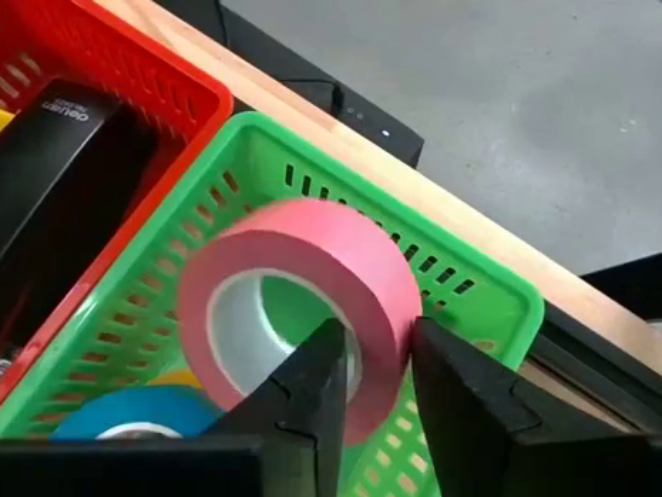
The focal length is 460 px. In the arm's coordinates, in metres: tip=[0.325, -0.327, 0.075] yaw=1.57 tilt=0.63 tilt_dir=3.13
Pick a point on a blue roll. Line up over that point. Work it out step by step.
Blue roll: pixel (143, 412)
Going straight down, the gripper lands at: (384, 335)
Error right in the picture ≈ -0.064 m
Error up in the picture ≈ -0.019 m
Picture right, in the arm's axes = (cos(yaw), sin(yaw)) = (cos(1.57), sin(1.57)) = (0.001, 1.000)
Picture up, in the arm's axes = (-sin(yaw), cos(yaw)) = (-1.000, 0.001)
Move = error right · picture right + error up · picture up = -0.064 · (0.001, 1.000) + (-0.019) · (-1.000, 0.001) = (0.019, -0.064) m
Target = tip + move = (0.325, -0.327) + (0.019, -0.064) = (0.344, -0.391) m
Length of the move = √(0.019² + (-0.064)²) = 0.067 m
Already lined up (within 0.02 m)? 0.067 ≥ 0.02, so no
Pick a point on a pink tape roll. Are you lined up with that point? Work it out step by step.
Pink tape roll: pixel (308, 242)
Going straight down, the gripper lands at: (384, 335)
Error right in the picture ≈ -0.018 m
Error up in the picture ≈ 0.017 m
Picture right, in the arm's axes = (cos(yaw), sin(yaw)) = (cos(1.57), sin(1.57)) = (0.001, 1.000)
Picture up, in the arm's axes = (-sin(yaw), cos(yaw)) = (-1.000, 0.001)
Move = error right · picture right + error up · picture up = -0.018 · (0.001, 1.000) + 0.017 · (-1.000, 0.001) = (-0.017, -0.018) m
Target = tip + move = (0.325, -0.327) + (-0.017, -0.018) = (0.308, -0.345) m
Length of the move = √((-0.017)² + (-0.018)²) = 0.025 m
Lined up (within 0.02 m)? 0.025 ≥ 0.02, so no
